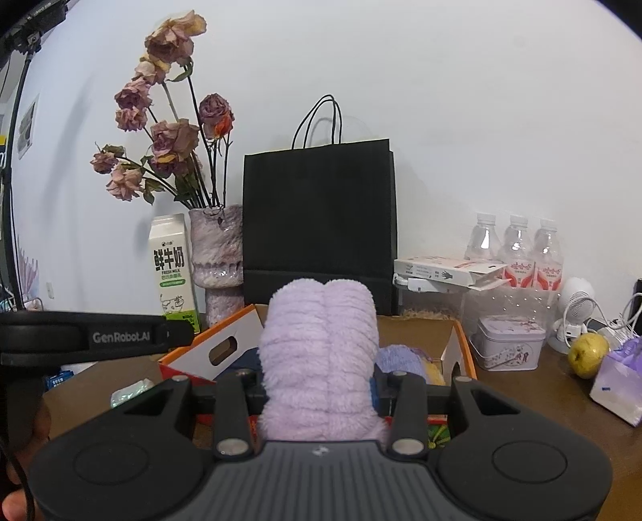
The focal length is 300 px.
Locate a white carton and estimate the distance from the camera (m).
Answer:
[445,274], 0.375 m

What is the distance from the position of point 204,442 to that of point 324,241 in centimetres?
31.8

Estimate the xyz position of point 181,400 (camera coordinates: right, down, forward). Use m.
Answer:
(-0.040, 0.032, 0.074)

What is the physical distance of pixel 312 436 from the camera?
3.11 inches

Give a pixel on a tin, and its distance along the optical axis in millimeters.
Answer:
[508,341], 361 millimeters

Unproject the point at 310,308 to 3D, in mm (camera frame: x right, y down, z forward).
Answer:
(-4, 7, 104)

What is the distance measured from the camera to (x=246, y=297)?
0.511m

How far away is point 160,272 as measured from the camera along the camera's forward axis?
0.496 metres

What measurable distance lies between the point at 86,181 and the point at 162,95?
0.473 m

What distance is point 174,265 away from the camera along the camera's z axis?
0.503 meters

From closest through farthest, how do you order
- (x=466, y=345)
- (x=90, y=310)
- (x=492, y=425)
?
1. (x=492, y=425)
2. (x=466, y=345)
3. (x=90, y=310)

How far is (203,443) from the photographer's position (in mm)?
247

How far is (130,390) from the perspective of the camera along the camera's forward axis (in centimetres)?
25.7

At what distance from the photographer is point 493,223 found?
0.424 metres

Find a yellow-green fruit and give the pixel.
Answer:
(588,355)

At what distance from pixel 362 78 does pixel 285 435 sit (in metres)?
0.579

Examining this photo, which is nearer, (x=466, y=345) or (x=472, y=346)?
(x=466, y=345)

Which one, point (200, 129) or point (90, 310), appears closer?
point (200, 129)

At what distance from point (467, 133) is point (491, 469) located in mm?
536

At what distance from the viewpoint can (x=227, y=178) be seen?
0.589m
